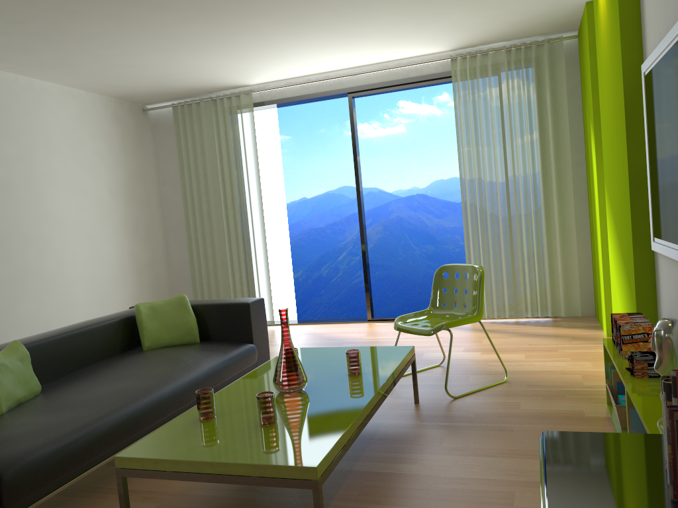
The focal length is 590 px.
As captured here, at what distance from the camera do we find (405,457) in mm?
2767

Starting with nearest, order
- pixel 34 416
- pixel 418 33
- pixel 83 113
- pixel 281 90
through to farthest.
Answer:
pixel 34 416, pixel 418 33, pixel 83 113, pixel 281 90

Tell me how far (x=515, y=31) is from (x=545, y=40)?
1.23 ft

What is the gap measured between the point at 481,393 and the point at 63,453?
7.62ft

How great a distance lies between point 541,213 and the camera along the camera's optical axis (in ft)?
18.1

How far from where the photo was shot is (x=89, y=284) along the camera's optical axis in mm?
5758

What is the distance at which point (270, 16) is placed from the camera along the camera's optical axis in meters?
4.23

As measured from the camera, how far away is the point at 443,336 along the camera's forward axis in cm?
528

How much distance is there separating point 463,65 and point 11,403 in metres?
4.67

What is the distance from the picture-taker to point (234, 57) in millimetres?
5191

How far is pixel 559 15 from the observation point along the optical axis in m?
4.82

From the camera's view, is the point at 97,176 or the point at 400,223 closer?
the point at 97,176

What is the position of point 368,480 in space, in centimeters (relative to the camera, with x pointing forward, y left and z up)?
(256, -13, -99)

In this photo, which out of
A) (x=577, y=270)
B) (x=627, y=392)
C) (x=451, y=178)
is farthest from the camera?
(x=451, y=178)

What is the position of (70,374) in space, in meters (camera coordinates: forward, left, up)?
(3.48, 1.59, -0.71)

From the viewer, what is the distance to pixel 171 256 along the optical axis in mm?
6965

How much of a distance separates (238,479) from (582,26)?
4638mm

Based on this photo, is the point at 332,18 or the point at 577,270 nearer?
the point at 332,18

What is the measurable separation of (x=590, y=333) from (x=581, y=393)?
1616mm

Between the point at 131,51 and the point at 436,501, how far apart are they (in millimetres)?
4115

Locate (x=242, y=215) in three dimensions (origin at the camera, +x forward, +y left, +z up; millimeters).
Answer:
(6515, 1076, 422)

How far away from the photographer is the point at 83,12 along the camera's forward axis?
384 cm

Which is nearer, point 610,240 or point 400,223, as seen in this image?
point 610,240
